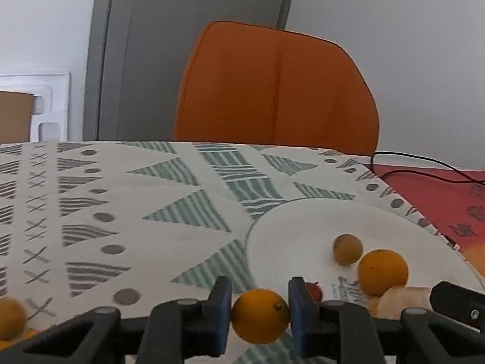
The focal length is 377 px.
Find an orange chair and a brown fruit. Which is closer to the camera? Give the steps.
Orange chair: at (276, 86), depth ≈ 79.5 cm
Brown fruit: at (348, 249), depth ≈ 31.6 cm
Depths: 31.6 < 79.5
Answer: brown fruit
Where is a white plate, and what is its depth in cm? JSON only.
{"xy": [416, 233], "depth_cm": 34.2}
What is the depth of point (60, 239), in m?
0.264
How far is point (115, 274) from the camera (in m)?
0.255
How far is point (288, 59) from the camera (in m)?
0.797
